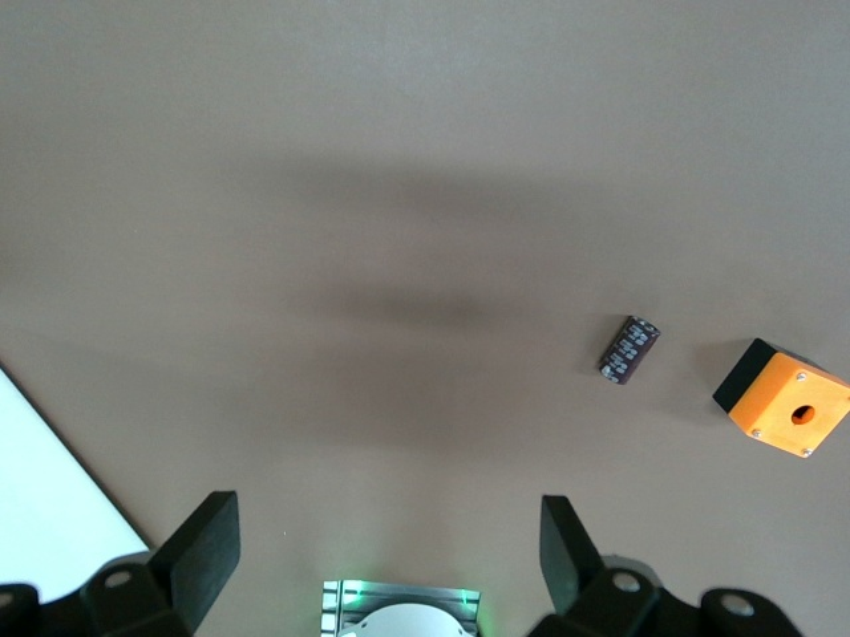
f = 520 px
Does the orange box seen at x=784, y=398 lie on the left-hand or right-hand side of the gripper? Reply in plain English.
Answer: Hmm, right.
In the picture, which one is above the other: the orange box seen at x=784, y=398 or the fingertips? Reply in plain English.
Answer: The orange box seen at x=784, y=398 appears above the fingertips in the picture.
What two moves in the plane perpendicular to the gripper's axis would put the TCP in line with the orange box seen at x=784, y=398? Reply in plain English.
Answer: It's 332 millimeters to the right and 44 millimeters down.
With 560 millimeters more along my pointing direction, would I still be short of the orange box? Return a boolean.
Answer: false
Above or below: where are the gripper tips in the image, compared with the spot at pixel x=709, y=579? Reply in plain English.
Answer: The gripper tips appear above the spot at pixel x=709, y=579 in the image.
